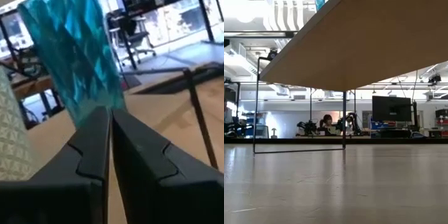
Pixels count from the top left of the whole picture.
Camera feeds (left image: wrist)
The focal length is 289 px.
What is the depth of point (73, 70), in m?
0.30
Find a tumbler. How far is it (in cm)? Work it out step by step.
Pixel: (71, 52)
Edges: (44, 66), (108, 39)
Apparent span = sqrt((108 - 44)**2 + (66 - 39)**2) = 69 px
Actual span ~ 7.5 cm
Distance from the camera = focal length * actual span / apparent span = 289 * 7.5 / 69 = 31.4 cm
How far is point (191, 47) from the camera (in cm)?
478.7
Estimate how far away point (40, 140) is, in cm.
34.9
